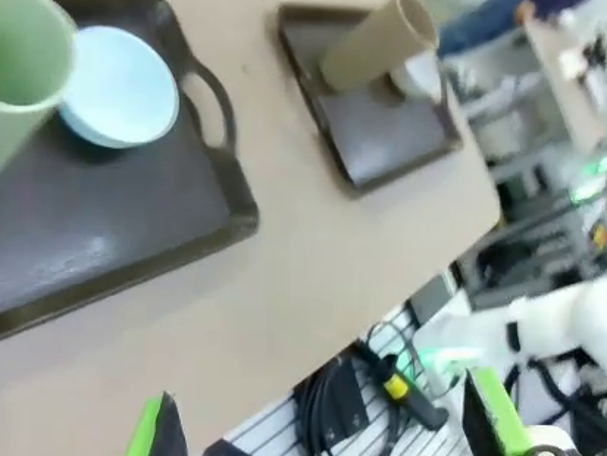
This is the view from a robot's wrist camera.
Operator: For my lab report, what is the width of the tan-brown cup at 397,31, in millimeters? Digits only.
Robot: 76
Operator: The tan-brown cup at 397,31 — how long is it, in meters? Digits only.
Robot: 0.172
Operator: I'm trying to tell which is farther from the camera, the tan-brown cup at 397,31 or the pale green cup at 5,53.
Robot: tan-brown cup
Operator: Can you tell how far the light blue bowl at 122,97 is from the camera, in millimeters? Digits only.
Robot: 438
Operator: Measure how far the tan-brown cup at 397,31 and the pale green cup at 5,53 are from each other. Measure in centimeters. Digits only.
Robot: 48.3
